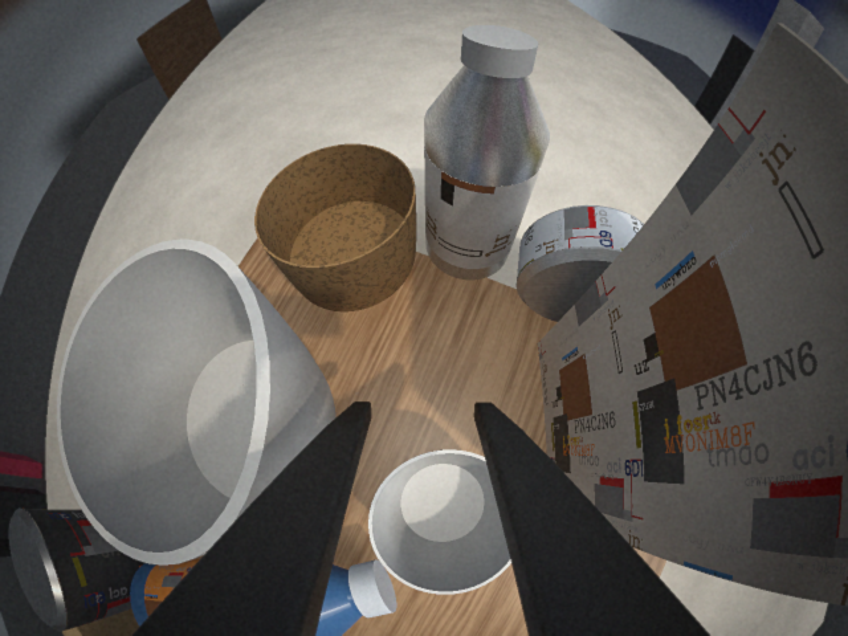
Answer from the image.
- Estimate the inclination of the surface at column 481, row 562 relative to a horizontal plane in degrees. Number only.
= 85
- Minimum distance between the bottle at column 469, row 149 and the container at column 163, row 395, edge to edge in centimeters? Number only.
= 9.5
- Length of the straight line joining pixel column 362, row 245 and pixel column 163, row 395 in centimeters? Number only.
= 17.3
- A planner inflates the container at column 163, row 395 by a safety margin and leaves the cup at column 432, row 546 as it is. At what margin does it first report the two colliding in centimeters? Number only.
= 3.1
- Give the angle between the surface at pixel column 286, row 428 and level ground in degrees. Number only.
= 89
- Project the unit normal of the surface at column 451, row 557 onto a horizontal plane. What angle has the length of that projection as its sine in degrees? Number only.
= 79
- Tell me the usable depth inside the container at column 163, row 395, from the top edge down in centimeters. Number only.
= 10.2
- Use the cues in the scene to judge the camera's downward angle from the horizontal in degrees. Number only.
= 68
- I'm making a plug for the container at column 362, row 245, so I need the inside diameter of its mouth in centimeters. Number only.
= 9.4
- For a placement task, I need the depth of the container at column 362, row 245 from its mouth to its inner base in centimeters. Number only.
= 5.6
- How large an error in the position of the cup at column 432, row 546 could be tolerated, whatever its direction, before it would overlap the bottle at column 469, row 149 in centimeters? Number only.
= 11.0
